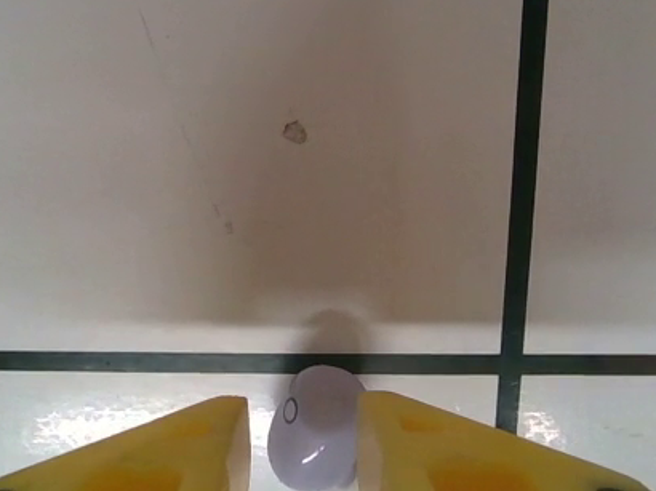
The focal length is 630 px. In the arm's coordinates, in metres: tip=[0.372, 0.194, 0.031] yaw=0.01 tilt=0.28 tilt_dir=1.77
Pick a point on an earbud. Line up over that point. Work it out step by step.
Earbud: pixel (312, 435)
Spot straight below the gripper: (305, 392)
Gap right in the picture: about 0.002 m
Gap up in the picture: about -0.006 m
Picture right, in the arm's axes = (cos(yaw), sin(yaw)) = (cos(0.01), sin(0.01)) = (1.000, 0.010)
Picture up, in the arm's axes = (-sin(yaw), cos(yaw)) = (-0.010, 1.000)
Move = gap right * picture right + gap up * picture up = 0.002 * (1.000, 0.010) + (-0.006) * (-0.010, 1.000) = (0.002, -0.006) m
New position = tip + move = (0.372, 0.194) + (0.002, -0.006) = (0.374, 0.188) m
Distance to move = sqrt(0.002^2 + (-0.006)^2) = 0.006 m
Lined up already (within 0.02 m)? 0.006 < 0.02, so yes
